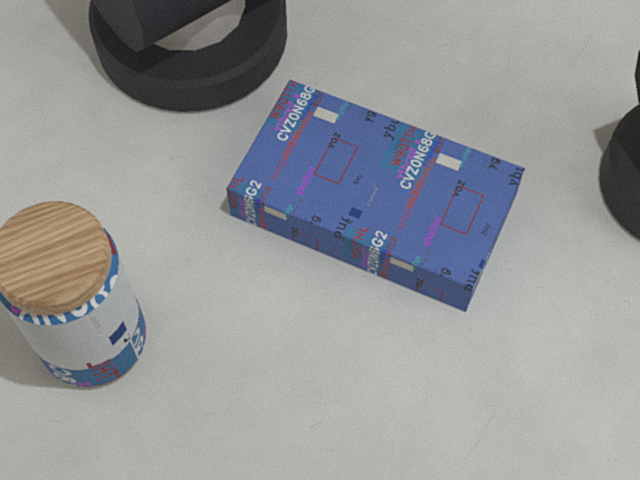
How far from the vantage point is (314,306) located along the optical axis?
2.142 feet

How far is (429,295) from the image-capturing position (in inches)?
25.69

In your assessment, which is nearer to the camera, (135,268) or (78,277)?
(78,277)

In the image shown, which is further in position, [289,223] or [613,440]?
[289,223]

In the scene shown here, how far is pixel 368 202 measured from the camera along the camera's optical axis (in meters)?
0.645

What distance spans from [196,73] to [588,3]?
11.76 inches

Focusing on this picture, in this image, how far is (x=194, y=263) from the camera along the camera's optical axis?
2.188 feet

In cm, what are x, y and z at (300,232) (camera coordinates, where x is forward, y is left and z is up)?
(65.7, 1.2, 0.5)

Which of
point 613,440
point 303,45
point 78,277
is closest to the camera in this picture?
point 78,277

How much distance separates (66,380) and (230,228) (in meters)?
0.144

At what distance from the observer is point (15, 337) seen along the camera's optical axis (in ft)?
2.111

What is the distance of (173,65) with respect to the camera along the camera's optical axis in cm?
69.7

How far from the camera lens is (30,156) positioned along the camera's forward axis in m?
0.705

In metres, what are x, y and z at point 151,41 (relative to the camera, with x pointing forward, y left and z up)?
(0.647, 0.106, 0.125)

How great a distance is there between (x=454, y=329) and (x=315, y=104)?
0.568ft

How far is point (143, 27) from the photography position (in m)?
0.626

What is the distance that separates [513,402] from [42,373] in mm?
288
